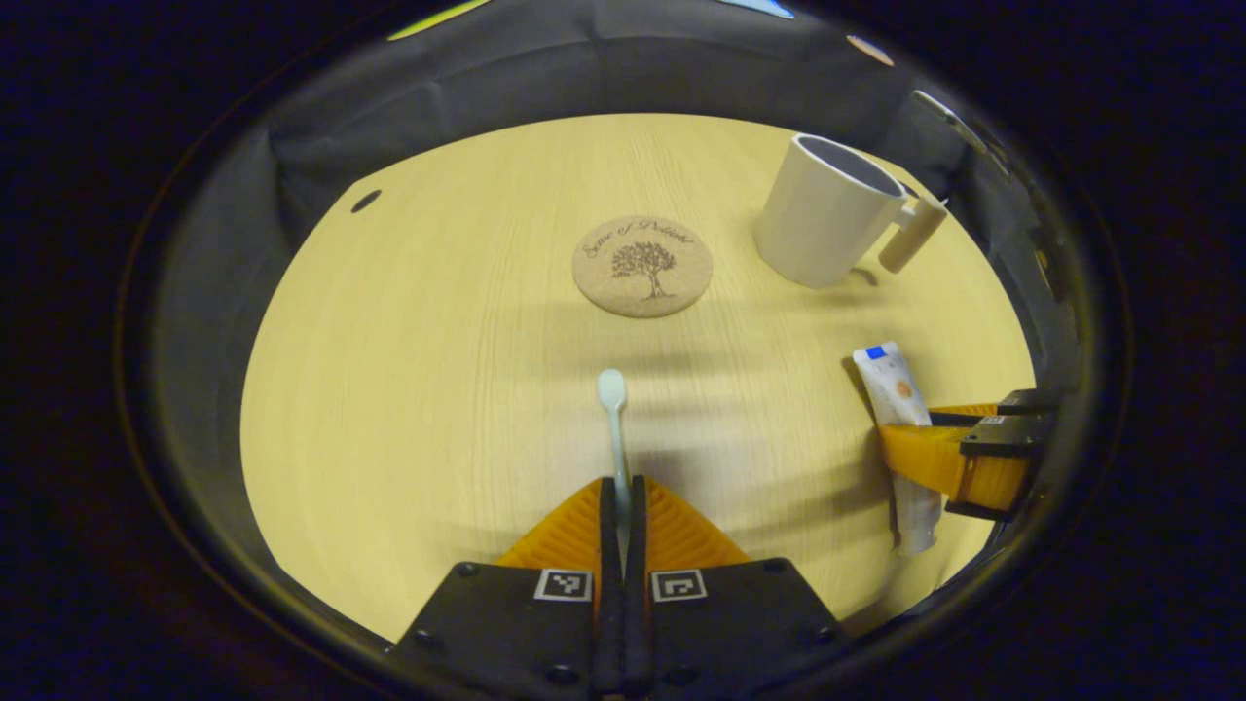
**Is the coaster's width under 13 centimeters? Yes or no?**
Yes

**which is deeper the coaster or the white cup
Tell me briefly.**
I'd go with the coaster.

